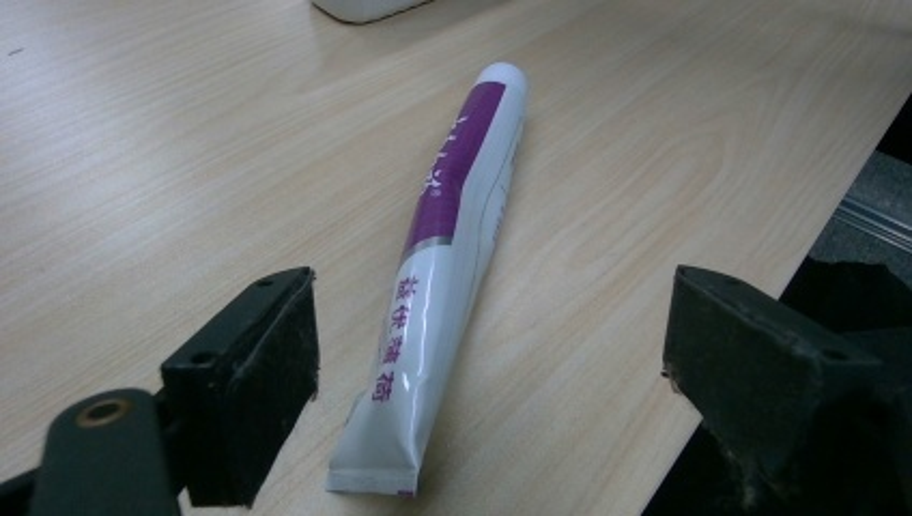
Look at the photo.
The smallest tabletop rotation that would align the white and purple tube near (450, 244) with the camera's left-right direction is 75°.
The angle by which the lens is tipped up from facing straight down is 39°.
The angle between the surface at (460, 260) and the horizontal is 54°.
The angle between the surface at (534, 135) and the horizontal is 0°.
